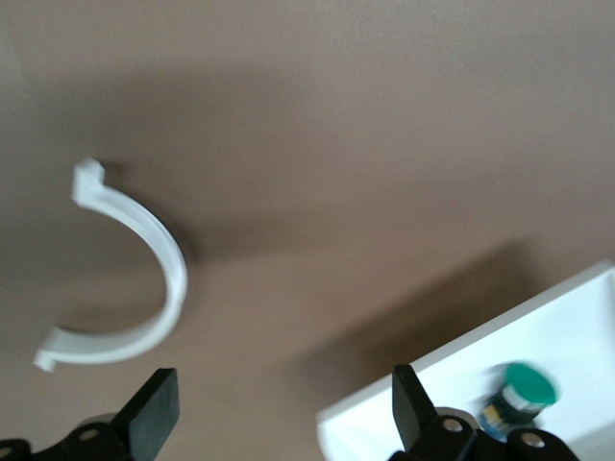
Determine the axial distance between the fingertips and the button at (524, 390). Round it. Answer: The button at (524, 390): 12 centimeters.
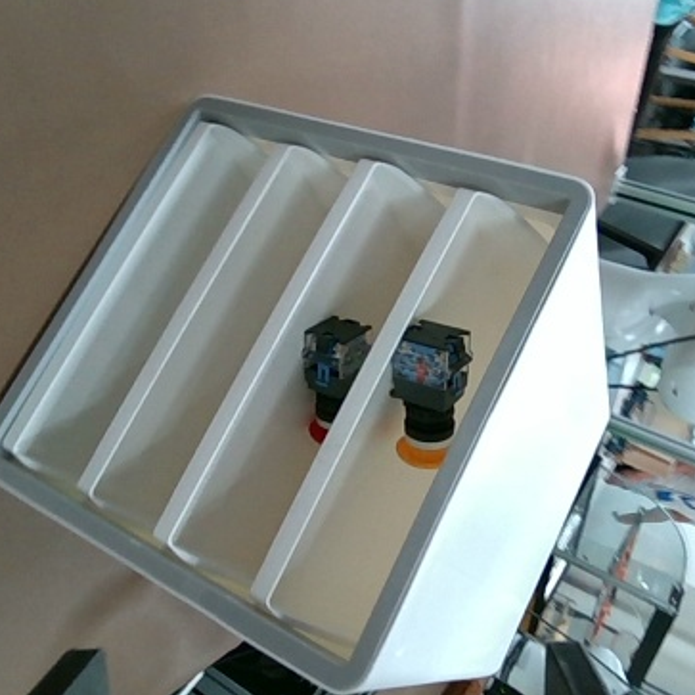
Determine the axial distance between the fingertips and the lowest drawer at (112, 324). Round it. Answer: The lowest drawer at (112, 324): 33 centimeters.
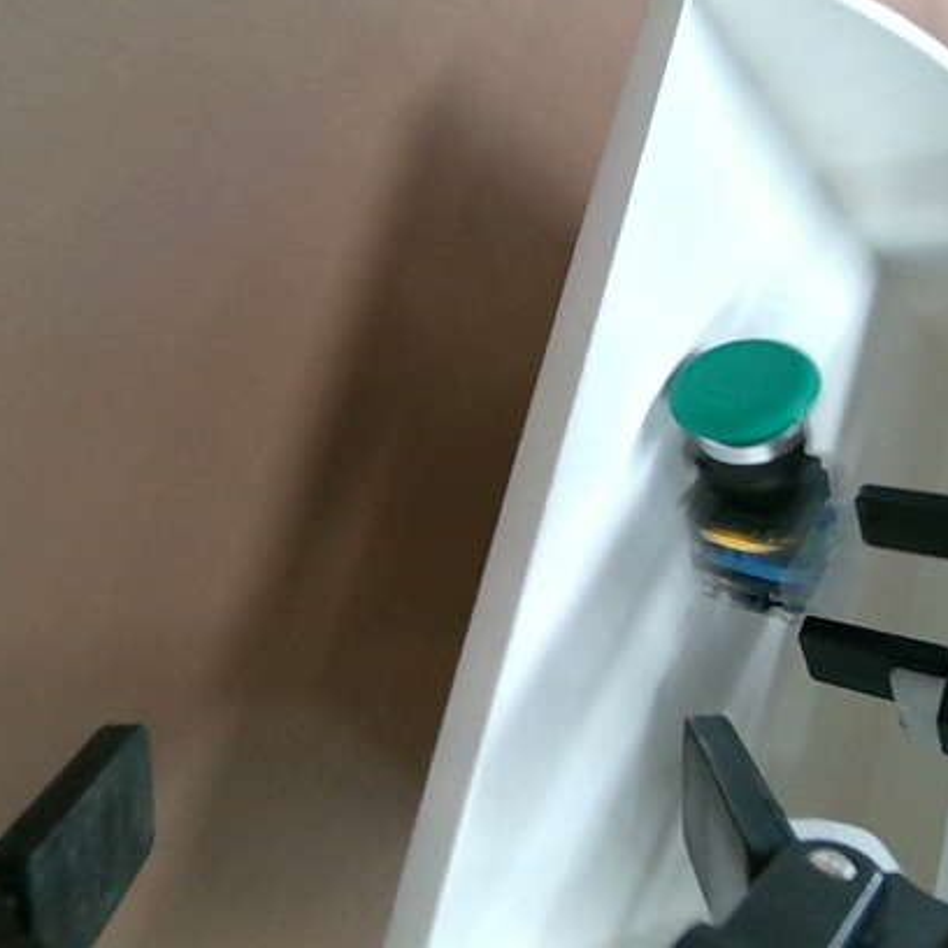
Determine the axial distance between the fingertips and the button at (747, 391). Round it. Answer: The button at (747, 391): 8 centimeters.
